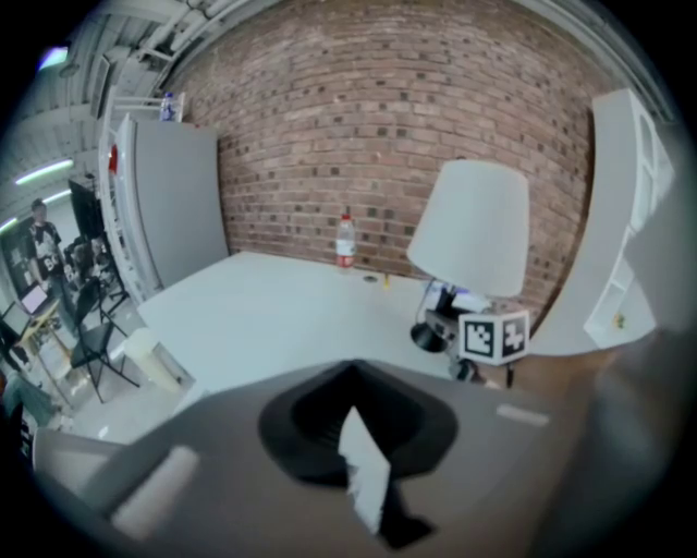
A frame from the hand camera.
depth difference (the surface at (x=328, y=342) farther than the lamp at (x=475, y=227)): 18.5 cm
